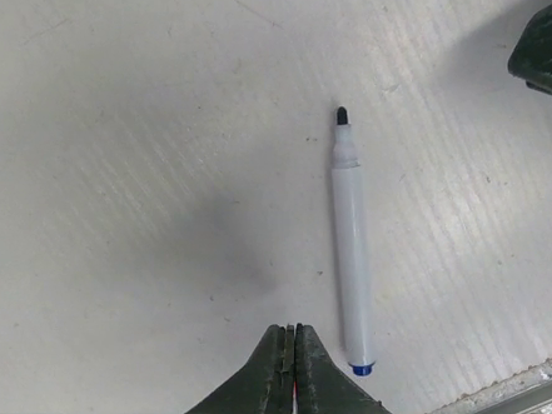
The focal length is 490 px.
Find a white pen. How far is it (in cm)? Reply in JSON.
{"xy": [348, 178], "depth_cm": 15.3}
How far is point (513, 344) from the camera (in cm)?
17.2
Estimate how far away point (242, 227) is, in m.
0.160
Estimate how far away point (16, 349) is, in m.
0.179
